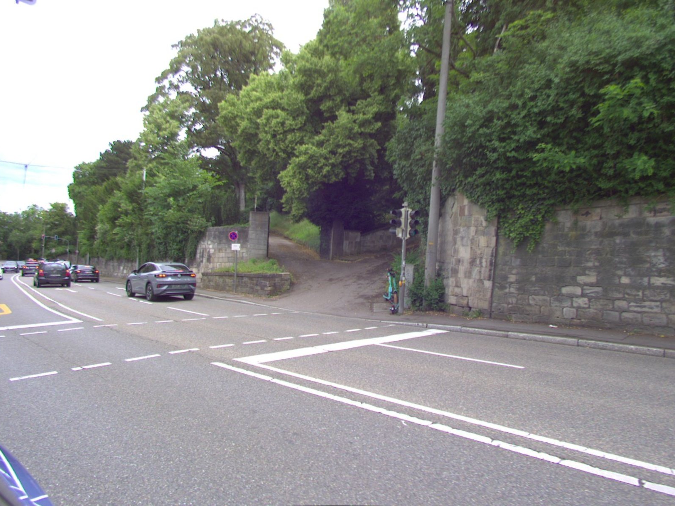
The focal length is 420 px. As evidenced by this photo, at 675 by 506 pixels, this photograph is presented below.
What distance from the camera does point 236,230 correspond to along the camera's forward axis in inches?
918

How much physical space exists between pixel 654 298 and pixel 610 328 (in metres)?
1.07

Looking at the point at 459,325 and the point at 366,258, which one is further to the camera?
the point at 366,258

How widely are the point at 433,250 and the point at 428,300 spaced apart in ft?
4.95

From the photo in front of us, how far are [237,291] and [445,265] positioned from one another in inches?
442

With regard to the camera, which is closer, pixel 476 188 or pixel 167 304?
pixel 476 188

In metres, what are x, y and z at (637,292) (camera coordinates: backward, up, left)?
(-9.23, -0.84, -6.58)

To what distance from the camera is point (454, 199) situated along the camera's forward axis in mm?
12699

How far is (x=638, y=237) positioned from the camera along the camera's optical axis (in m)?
9.33

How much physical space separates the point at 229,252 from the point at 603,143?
18.5m

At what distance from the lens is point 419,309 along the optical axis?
13.4 meters

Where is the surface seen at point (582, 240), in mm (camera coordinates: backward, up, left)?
(-10074, 276, -5884)

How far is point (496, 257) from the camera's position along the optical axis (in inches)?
449

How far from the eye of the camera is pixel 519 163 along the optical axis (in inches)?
415

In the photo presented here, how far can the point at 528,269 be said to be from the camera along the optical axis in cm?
1084

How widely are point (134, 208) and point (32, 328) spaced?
26369 millimetres

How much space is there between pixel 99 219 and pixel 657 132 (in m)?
51.1

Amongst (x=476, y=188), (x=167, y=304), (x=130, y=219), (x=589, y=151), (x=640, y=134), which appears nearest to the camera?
(x=640, y=134)

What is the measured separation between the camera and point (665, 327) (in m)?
8.84

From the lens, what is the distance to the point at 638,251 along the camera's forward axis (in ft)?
30.5

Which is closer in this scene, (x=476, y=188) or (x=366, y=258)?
(x=476, y=188)

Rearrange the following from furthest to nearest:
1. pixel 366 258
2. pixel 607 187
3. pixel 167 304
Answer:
pixel 366 258, pixel 167 304, pixel 607 187

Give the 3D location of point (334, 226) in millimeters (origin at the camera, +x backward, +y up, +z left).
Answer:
(-24973, 1516, 183)
